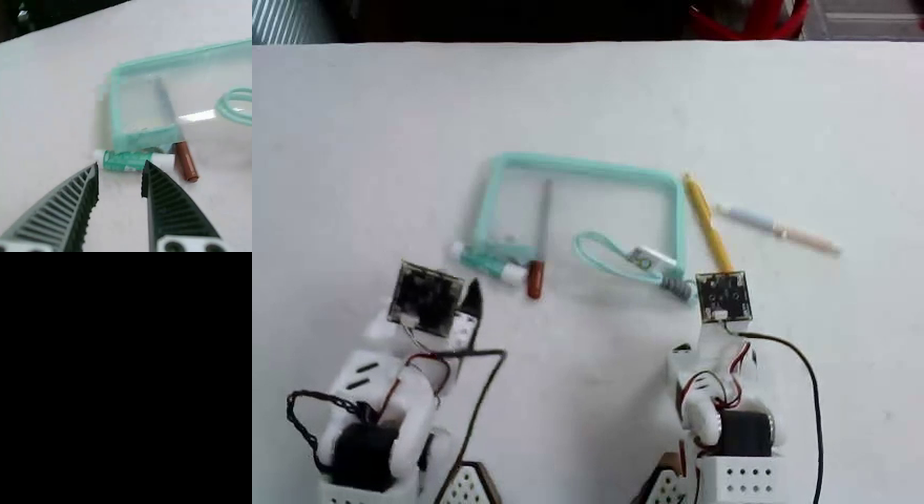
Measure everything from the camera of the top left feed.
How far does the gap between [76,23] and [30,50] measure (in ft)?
0.318

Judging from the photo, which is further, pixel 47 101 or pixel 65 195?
pixel 47 101

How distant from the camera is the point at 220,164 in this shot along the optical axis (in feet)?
0.761

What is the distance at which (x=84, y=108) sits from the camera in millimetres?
307

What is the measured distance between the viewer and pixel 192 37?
0.343m

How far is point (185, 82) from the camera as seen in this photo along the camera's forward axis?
11.75 inches

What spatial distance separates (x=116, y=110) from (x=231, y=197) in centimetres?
15.2

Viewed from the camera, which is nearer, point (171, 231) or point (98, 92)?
point (171, 231)

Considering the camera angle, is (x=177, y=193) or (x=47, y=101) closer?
(x=177, y=193)

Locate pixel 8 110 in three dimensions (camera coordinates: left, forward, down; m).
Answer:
(0.171, 0.335, -0.023)

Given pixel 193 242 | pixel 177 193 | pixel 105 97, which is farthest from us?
pixel 105 97

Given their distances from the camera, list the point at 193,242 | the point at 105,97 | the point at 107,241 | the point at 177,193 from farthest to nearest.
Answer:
the point at 105,97 → the point at 107,241 → the point at 177,193 → the point at 193,242

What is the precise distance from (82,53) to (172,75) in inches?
6.02

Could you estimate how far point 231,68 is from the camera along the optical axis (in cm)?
29.6

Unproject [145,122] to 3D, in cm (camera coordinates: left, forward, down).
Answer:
(-2.3, 27.6, -0.5)

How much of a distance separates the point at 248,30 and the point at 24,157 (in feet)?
1.097

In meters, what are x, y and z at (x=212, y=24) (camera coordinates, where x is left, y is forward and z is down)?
(-0.124, 0.350, -0.146)

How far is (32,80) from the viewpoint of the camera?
0.362m

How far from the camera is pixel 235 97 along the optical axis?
0.270 meters

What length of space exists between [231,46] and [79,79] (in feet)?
0.682

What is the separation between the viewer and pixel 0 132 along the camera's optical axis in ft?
1.022

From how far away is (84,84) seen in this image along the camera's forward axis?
0.332m

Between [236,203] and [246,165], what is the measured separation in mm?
38
